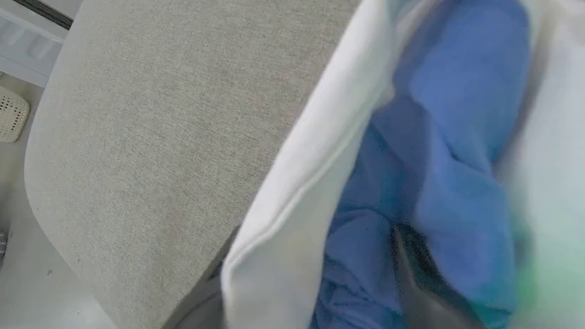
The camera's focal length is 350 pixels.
The spot at pixel (285, 36) sits 8 inches from the camera.
Measured from the camera, the spot at pixel (38, 207) is 13 inches away.
Measured from the camera, the spot at pixel (323, 19) is 8 inches away.
In the real scene, the spot at pixel (149, 302) and the spot at pixel (323, 19) are separated by 8 inches, point to point.
The z-distance from the camera to the spot at pixel (172, 254) is 9 inches.
Between the spot at pixel (38, 207) and the spot at pixel (185, 225), the distance is 8 inches.
From the camera, the spot at pixel (161, 65) is more distant than the spot at pixel (185, 225) by 2 inches.
Measured from the camera, the spot at pixel (149, 302) is 9 inches away.
